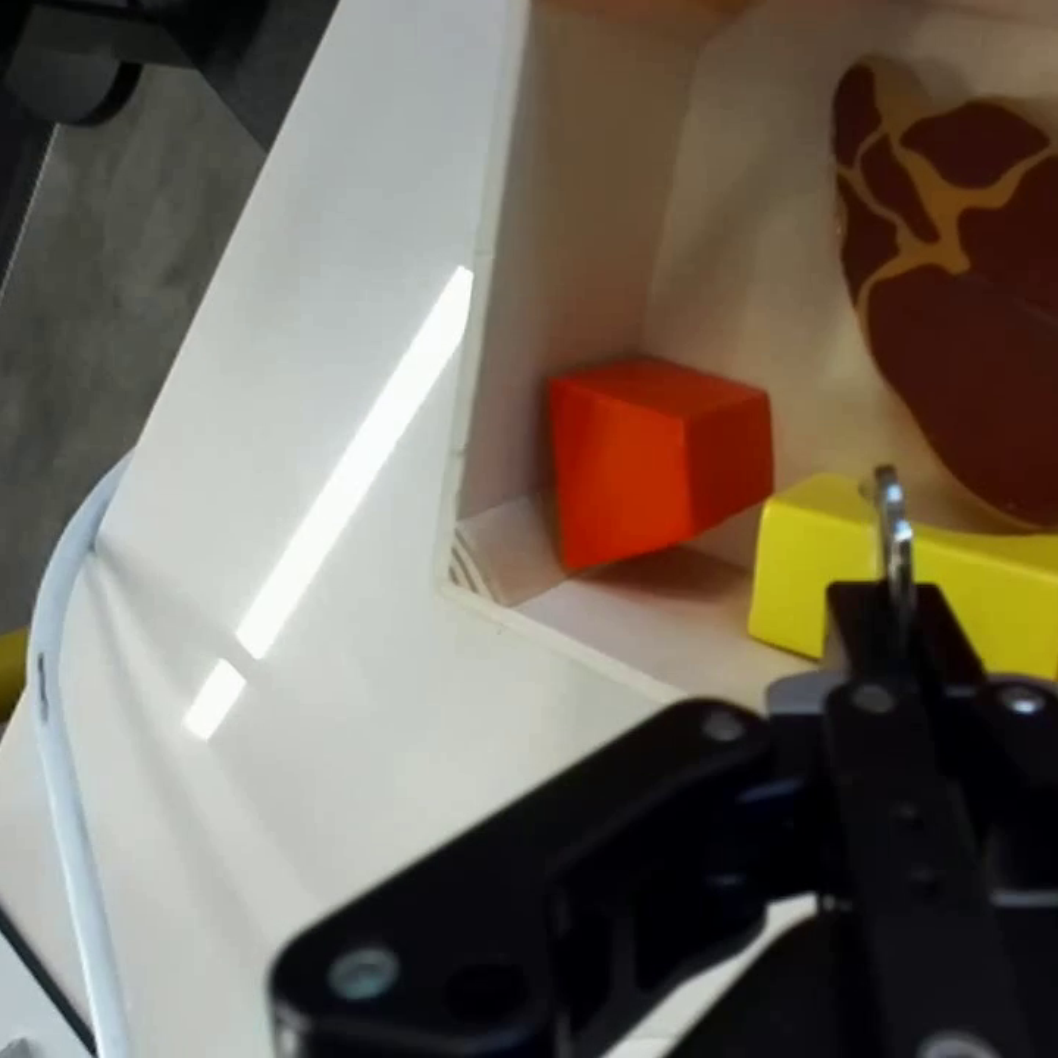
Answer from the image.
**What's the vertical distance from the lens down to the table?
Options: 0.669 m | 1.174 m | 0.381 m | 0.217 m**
0.217 m

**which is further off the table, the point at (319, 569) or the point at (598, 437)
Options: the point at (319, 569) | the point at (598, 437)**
the point at (598, 437)

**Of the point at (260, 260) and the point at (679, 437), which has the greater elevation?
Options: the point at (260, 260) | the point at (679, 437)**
the point at (679, 437)

